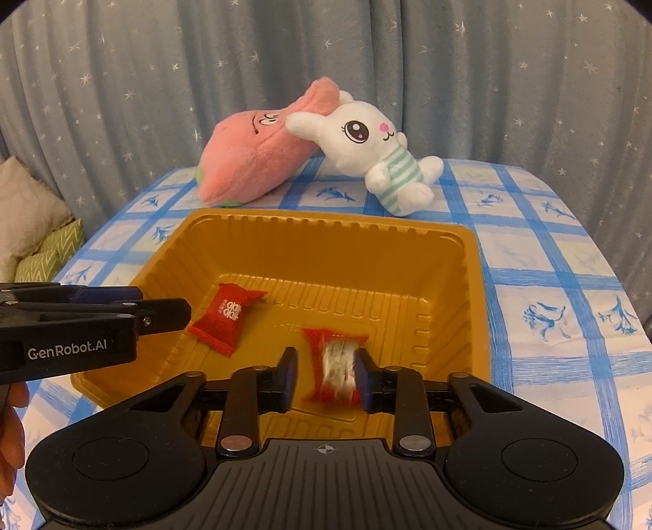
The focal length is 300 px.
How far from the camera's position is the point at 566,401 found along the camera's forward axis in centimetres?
17.4

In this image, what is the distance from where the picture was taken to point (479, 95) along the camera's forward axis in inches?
17.71

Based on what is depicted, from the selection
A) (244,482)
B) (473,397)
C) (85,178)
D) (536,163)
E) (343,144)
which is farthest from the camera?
(85,178)

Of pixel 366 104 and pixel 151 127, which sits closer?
pixel 366 104

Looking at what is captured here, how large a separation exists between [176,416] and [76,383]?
6.99 inches

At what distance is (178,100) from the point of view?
540 mm

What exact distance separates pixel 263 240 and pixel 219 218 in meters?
0.051

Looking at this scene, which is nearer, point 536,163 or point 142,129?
point 536,163

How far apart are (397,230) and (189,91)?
23.19 inches

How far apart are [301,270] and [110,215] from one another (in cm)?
94.7

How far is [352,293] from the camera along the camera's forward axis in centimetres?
28.0

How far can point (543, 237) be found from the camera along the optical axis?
0.322 metres

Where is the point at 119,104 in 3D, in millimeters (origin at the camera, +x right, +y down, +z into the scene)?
(-532, -458, 550)

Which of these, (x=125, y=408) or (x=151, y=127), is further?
(x=151, y=127)

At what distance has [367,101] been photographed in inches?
18.76

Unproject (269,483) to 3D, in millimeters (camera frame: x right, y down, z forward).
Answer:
(-10, 36, 46)

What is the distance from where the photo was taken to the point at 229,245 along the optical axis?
29.5 centimetres

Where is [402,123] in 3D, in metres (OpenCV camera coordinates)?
(0.151, -0.312, 0.529)

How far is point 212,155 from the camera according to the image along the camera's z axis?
1.202 ft

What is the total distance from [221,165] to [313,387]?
0.943ft

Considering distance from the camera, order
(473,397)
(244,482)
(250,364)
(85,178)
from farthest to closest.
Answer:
(85,178) → (250,364) → (473,397) → (244,482)

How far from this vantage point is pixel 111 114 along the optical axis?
56.8 centimetres

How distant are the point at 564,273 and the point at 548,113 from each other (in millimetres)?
431
